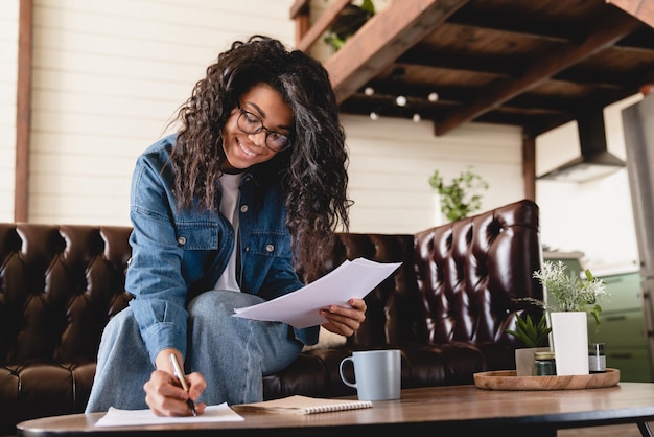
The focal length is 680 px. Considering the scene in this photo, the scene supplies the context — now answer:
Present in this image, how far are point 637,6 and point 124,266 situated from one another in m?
2.17

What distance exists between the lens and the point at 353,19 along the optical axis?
488 centimetres

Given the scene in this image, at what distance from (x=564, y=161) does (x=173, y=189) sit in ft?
15.8

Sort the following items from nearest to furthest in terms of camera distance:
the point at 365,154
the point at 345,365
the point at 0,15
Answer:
the point at 345,365 < the point at 0,15 < the point at 365,154

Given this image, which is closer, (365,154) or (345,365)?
(345,365)

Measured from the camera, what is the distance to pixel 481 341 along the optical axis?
8.42 feet

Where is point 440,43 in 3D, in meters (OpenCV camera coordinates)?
(0.71, -1.10, 4.27)

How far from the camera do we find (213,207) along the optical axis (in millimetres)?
1589

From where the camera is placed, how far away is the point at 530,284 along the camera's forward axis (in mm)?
2420

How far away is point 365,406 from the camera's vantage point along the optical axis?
3.54 ft

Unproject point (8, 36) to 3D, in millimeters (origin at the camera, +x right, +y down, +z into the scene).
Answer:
(-2047, -1173, 4391)

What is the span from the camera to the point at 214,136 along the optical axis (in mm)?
1620

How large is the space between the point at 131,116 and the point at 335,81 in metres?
1.42

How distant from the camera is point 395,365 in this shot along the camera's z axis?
1263 mm

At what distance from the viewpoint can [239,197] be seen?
5.61ft

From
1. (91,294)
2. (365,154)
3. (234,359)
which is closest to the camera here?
(234,359)

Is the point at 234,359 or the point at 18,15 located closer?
the point at 234,359

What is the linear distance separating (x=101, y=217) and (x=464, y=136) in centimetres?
288

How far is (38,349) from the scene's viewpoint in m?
2.42

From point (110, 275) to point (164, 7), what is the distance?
9.27 ft

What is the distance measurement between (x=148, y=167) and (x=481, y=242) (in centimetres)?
148

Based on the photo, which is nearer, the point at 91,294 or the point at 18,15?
the point at 91,294

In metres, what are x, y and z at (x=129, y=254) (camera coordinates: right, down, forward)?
(-0.76, 0.14, 2.62)
